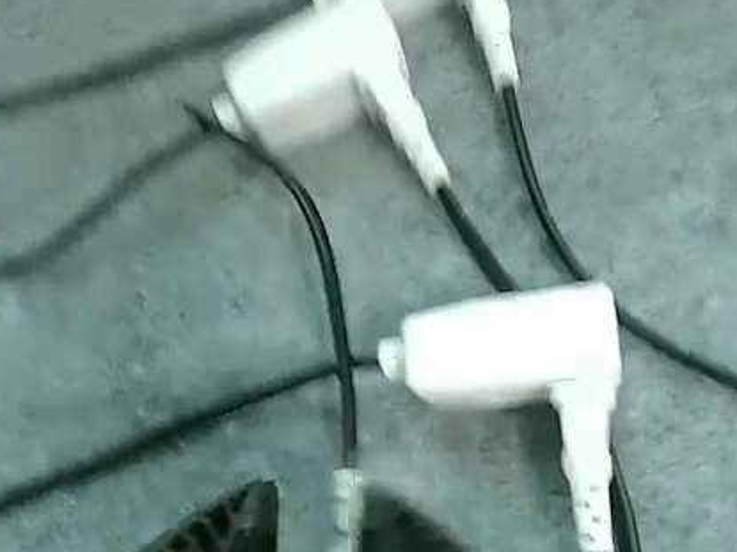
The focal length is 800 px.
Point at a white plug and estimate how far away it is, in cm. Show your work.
Pixel: (325, 70)
Opposite edges: (261, 141), (409, 86)
Apparent size = sqrt((409 - 261)**2 + (141 - 86)**2) = 158 px
Physical size ~ 4.6 cm
Distance = focal length * physical size / apparent size = 800 * 4.6 / 158 = 23.3 cm
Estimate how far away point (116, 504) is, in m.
0.229
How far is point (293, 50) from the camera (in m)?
0.221
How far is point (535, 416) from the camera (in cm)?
20.3
